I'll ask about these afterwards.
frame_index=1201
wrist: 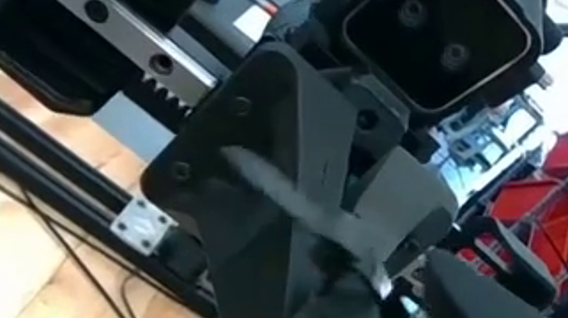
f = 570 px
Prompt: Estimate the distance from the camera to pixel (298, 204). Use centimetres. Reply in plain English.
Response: In camera coordinates, pixel (298, 204) has a depth of 12.6 centimeters.

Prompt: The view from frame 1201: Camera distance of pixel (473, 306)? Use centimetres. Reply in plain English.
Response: Seen from the camera, pixel (473, 306) lies at a depth of 7.6 centimeters.

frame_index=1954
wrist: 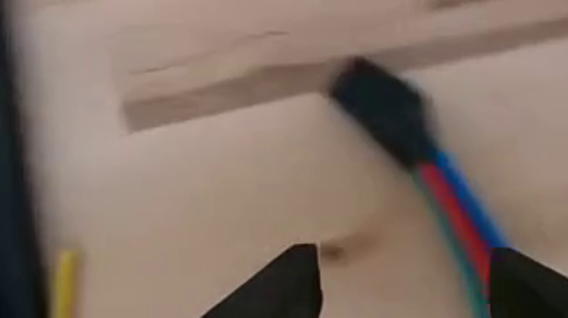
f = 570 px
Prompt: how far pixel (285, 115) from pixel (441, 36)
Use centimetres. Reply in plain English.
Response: The real-world distance between pixel (285, 115) and pixel (441, 36) is approximately 5.5 centimeters.

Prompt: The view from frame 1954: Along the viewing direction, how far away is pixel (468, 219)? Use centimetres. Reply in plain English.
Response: The picture puts pixel (468, 219) at a depth of 17.9 centimeters.

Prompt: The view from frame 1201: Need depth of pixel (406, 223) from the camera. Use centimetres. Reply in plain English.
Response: The distance between the camera and pixel (406, 223) comes out to 15.1 centimeters.

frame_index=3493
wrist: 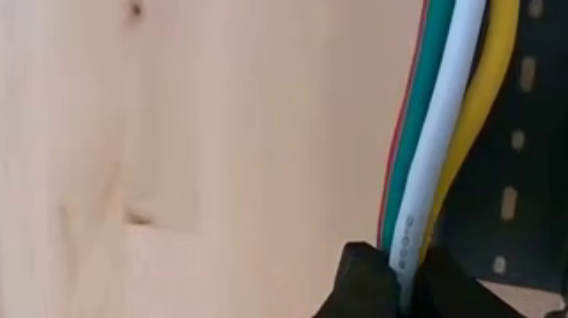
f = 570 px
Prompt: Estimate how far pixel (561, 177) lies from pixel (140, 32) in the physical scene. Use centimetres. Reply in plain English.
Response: distance from pixel (140, 32) to pixel (561, 177) is roughly 19.0 centimeters

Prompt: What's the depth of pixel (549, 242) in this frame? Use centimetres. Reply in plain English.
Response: Pixel (549, 242) is at a depth of 20.7 centimeters.

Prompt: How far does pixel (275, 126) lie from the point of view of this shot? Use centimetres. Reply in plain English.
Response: The z-distance from the camera to pixel (275, 126) is 24.8 centimeters.

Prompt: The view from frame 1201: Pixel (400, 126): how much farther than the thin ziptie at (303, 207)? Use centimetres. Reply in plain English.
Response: With the thin ziptie at (303, 207) set to zero depth, pixel (400, 126) sits at 3.7 centimeters.

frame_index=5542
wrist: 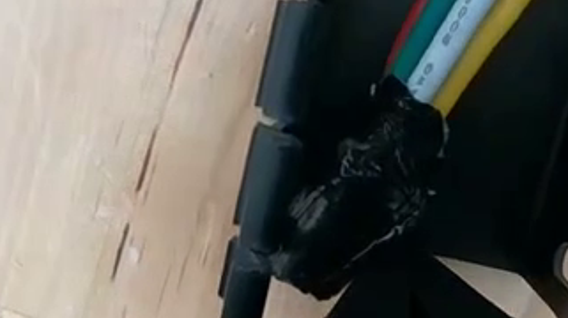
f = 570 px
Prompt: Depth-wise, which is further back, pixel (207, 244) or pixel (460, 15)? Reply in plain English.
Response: Given pixel (207, 244) and pixel (460, 15), the farther one from the lens is pixel (207, 244).

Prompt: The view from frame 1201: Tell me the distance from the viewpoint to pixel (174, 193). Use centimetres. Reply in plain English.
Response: The depth of pixel (174, 193) is 15.8 centimeters.

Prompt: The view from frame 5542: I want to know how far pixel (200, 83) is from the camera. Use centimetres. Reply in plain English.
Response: The distance from the camera to pixel (200, 83) is 10.8 centimeters.

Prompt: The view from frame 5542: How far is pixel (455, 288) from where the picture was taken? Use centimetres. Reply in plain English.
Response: The depth of pixel (455, 288) is 8.2 centimeters.

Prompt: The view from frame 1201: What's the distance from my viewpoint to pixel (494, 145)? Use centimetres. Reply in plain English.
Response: The depth of pixel (494, 145) is 331.9 centimeters.

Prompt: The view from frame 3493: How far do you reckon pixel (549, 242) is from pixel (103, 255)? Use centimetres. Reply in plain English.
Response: The segment joining pixel (549, 242) and pixel (103, 255) has a length of 20.2 centimeters.

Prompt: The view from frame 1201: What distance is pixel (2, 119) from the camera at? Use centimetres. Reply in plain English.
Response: From the lens, pixel (2, 119) is about 65.6 centimeters away.

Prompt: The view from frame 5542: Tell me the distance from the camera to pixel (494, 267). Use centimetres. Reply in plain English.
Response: The camera sees pixel (494, 267) at a depth of 10.3 centimeters.

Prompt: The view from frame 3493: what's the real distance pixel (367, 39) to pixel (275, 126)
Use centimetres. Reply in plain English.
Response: The direct distance between pixel (367, 39) and pixel (275, 126) works out to 5.3 centimeters.

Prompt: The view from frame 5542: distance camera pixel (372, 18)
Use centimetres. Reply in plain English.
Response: In camera coordinates, pixel (372, 18) has a depth of 9.7 centimeters.

